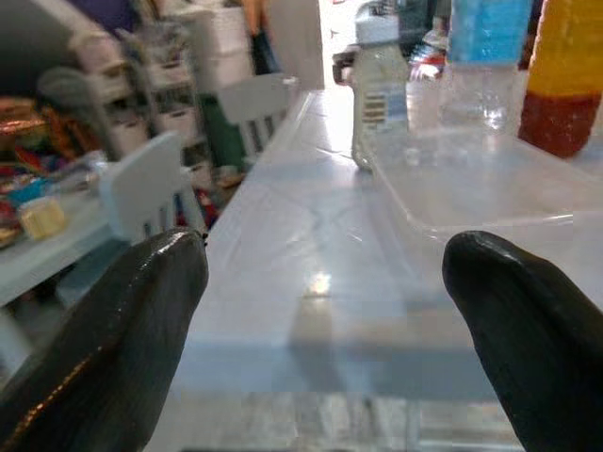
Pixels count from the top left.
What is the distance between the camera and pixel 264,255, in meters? 0.283 m.
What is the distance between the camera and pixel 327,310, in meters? 0.225 m.
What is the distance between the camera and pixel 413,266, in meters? 0.251 m.
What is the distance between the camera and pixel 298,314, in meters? 0.225 m.
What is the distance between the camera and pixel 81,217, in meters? 1.033 m.
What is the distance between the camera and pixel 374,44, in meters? 0.344 m.
